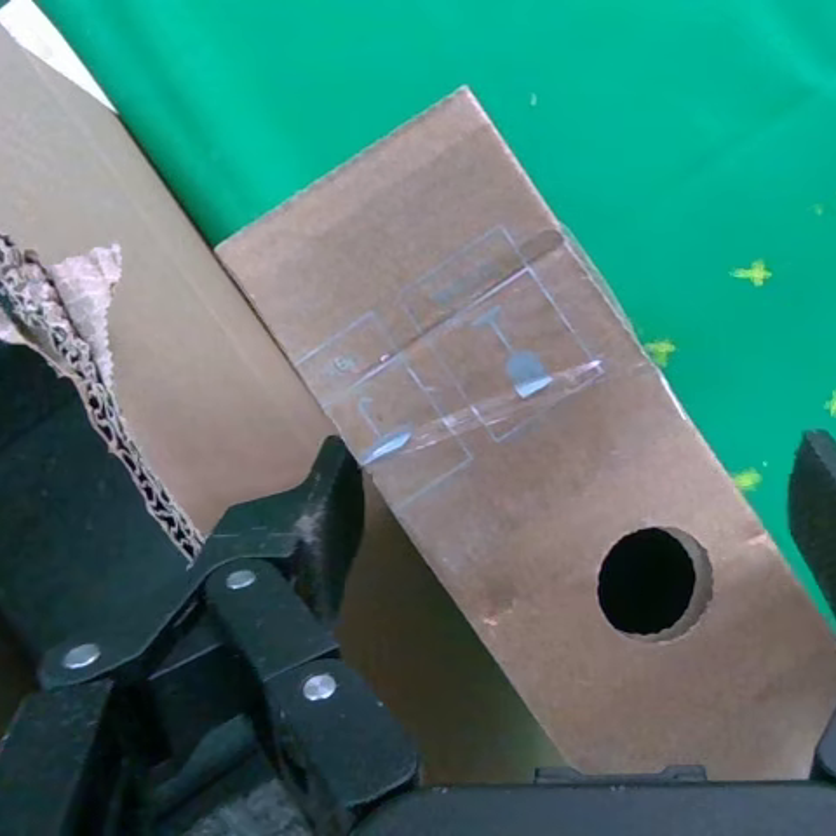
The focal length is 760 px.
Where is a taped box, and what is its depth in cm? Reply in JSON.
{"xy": [436, 309], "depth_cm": 14.0}
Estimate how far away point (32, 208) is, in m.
0.196
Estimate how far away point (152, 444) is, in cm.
17.0
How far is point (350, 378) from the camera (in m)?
0.141
